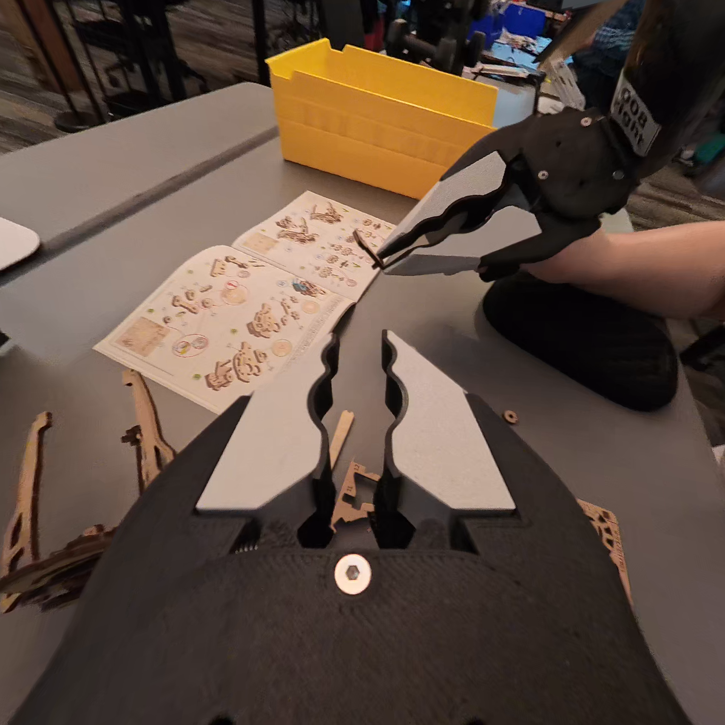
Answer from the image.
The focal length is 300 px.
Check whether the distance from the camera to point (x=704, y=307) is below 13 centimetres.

no

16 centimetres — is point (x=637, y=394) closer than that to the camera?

no

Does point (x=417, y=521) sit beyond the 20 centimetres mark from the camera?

no

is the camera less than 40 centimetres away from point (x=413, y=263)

yes

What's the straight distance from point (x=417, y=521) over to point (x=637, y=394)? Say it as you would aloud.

twenty-nine centimetres

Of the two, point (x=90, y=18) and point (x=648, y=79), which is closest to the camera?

point (x=648, y=79)

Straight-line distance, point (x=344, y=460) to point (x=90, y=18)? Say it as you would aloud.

five hundred nine centimetres

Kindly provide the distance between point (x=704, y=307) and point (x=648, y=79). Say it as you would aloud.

twenty-seven centimetres

